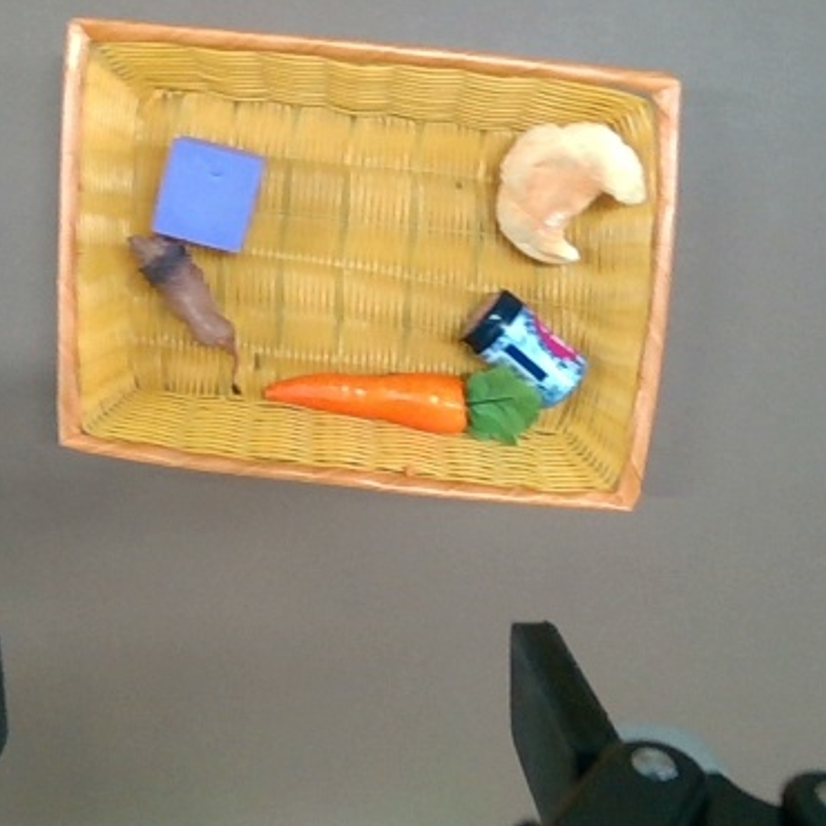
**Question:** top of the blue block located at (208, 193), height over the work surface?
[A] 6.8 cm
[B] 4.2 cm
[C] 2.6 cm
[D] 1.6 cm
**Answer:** [A]

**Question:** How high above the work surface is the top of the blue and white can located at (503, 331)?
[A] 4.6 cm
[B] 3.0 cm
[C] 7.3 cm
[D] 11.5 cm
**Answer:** [A]

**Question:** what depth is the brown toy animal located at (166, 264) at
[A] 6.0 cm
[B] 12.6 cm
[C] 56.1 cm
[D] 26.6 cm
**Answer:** [C]

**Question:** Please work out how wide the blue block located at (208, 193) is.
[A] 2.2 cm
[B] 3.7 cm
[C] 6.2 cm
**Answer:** [C]

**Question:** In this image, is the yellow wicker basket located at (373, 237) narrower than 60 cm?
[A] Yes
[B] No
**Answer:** [A]

